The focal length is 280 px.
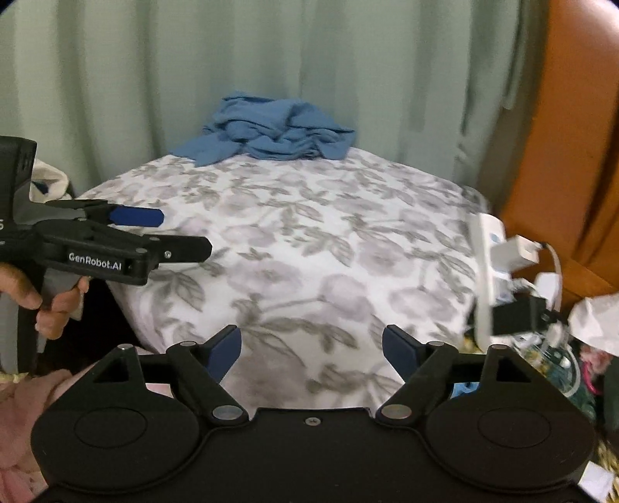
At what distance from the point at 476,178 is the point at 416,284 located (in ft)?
1.17

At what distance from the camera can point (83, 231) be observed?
0.13 metres

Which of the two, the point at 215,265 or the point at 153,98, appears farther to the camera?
the point at 153,98

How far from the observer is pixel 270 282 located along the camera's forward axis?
284 millimetres

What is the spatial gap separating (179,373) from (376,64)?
634 millimetres

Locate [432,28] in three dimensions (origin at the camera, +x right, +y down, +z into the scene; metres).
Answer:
(0.224, -0.430, 0.379)

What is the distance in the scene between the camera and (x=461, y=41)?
35.5 cm

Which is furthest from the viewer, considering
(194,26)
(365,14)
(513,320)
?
(194,26)

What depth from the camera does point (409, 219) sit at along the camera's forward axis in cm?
40.4

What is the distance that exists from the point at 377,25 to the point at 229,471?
2.196 ft

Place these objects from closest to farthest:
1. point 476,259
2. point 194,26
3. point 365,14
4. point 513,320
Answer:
1. point 513,320
2. point 476,259
3. point 365,14
4. point 194,26

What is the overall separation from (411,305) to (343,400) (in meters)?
0.12

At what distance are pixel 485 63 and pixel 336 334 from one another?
51.3 cm

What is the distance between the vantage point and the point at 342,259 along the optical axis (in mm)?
321

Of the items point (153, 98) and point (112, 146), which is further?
point (153, 98)

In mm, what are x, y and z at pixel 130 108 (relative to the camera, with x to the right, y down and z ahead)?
(-407, -334, 486)

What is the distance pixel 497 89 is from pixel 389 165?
28.3 centimetres

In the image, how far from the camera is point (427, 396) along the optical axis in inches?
2.32

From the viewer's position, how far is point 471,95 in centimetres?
41.3

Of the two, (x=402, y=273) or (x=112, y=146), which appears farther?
(x=112, y=146)

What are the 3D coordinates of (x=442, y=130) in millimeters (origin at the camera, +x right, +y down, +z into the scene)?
(256, -251, 489)

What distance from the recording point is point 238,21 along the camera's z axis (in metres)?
0.55

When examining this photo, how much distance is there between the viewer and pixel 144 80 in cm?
49.4
